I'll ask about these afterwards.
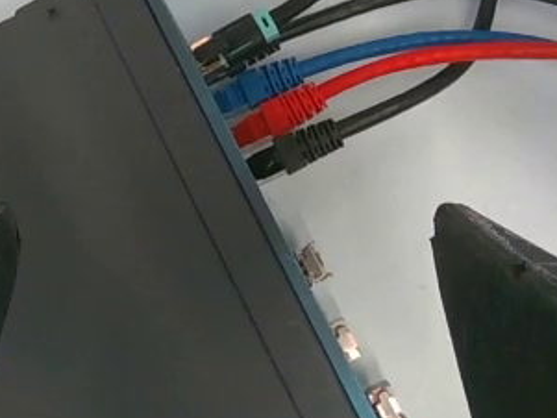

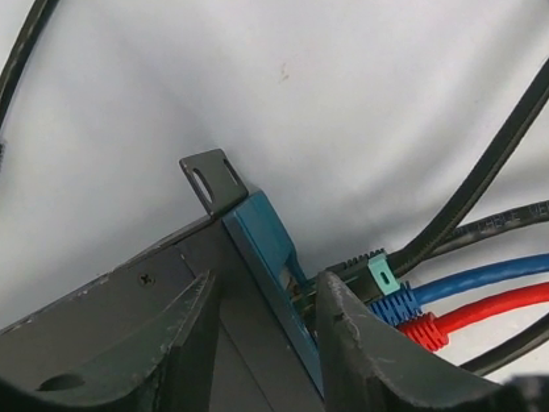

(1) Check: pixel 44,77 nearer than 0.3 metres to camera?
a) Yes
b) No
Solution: a
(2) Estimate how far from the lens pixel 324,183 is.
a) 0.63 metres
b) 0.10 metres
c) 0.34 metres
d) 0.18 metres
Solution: d
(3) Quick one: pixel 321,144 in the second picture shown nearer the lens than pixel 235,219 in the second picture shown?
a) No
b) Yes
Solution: a
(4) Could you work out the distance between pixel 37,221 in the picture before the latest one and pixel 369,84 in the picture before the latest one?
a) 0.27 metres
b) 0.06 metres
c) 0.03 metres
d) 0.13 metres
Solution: d
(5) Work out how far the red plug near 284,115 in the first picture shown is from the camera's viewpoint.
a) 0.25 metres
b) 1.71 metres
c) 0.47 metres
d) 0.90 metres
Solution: a
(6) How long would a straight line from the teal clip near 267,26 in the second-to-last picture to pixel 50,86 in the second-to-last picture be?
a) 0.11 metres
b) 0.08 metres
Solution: b
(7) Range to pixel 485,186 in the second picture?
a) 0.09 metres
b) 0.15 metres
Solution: b
